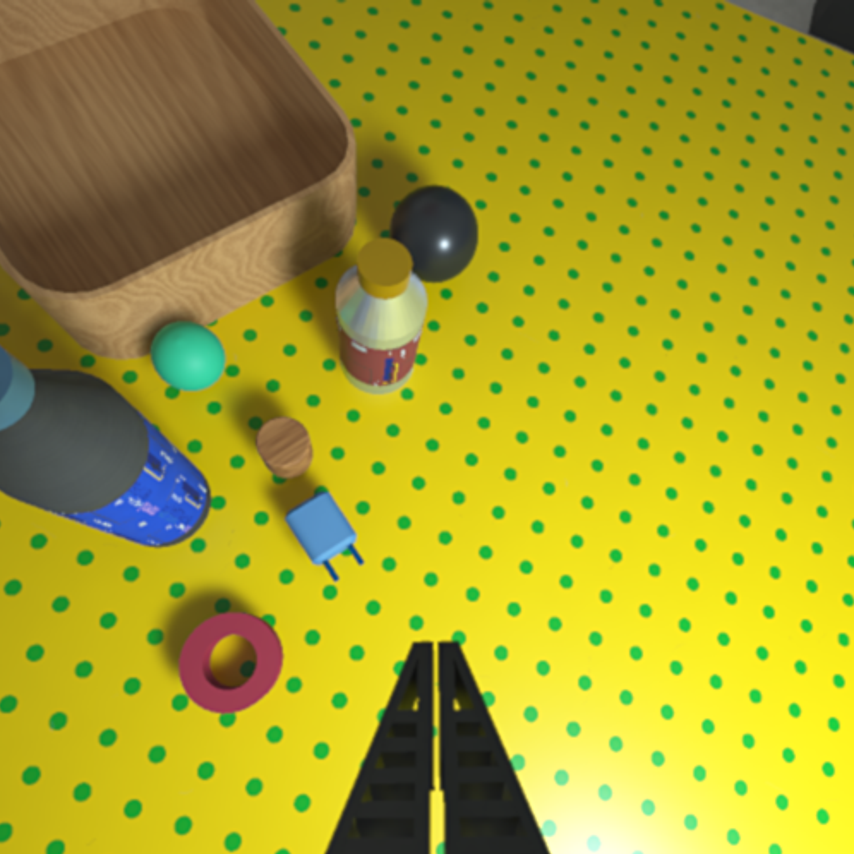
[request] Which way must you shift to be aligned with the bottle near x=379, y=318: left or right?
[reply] Going by the photo, left.
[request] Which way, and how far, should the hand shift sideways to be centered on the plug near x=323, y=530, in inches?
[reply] Around 2.8 inches to the left.
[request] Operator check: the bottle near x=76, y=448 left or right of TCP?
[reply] I'm going with left.
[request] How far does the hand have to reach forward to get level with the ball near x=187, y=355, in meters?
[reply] It's 0.249 meters.
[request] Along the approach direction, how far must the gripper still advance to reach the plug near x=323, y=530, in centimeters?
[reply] 18.0 centimeters forward.
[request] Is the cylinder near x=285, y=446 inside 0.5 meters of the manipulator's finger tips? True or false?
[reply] true
